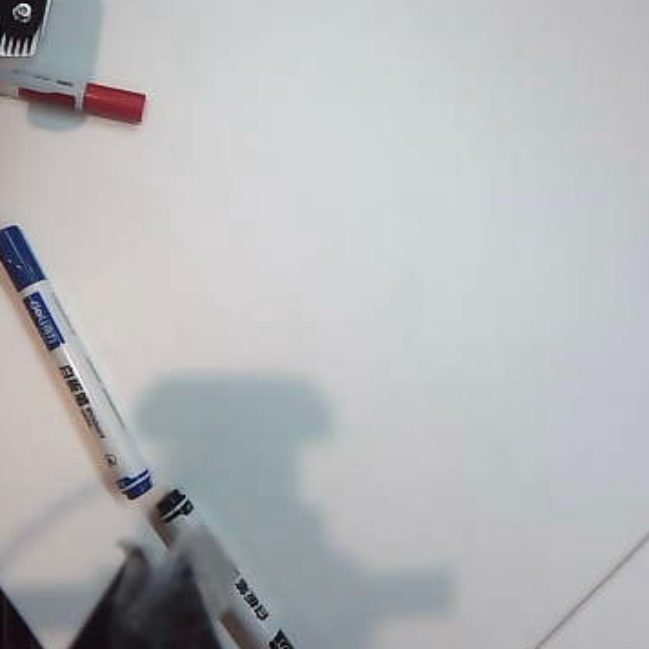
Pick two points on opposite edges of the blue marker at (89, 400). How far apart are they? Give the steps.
Real size ≈ 14.3 cm
Edge pixels: (0, 230), (140, 495)
Apparent size = sqrt((140 - 0)^2 + (495 - 230)^2) = 300 px
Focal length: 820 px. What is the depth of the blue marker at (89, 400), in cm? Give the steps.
Depth = focal length * real size / apparent size = 820 * 14.3 / 300 = 39.1 cm
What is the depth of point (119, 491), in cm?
39.8
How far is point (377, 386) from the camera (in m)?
0.431
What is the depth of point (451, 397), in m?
0.437
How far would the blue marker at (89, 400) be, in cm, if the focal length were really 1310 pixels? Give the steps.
Depth = focal length * real size / apparent size = 1310 * 14.3 / 300 = 62.4 cm
